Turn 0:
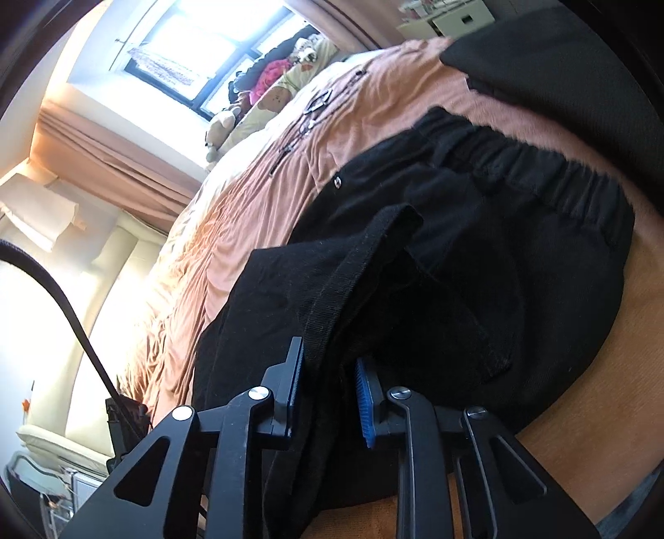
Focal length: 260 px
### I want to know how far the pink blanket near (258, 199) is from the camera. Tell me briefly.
53.3 cm from the camera.

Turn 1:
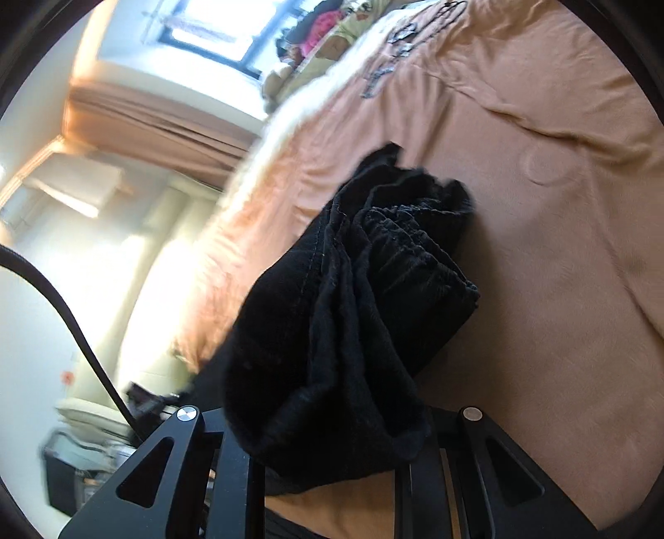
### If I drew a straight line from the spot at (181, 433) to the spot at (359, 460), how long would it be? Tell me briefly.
Roughly 5.2 cm in a straight line.

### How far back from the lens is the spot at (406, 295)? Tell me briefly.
Somewhere near 11.1 cm.

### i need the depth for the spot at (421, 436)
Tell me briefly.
6.4 cm or so.

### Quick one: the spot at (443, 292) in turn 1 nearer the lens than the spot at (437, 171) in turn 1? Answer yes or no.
Yes.

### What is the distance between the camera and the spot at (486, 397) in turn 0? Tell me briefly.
Looks like 10.3 cm.

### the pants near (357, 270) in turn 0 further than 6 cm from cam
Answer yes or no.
Yes.

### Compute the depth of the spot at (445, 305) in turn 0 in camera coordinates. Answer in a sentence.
The spot at (445, 305) in turn 0 sits about 13.0 cm away.

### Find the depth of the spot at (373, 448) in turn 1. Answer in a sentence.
Its depth is about 6.0 cm.

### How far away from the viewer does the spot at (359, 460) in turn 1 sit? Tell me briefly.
Around 6.2 cm.

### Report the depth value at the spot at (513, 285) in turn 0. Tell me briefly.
Roughly 12.0 cm.

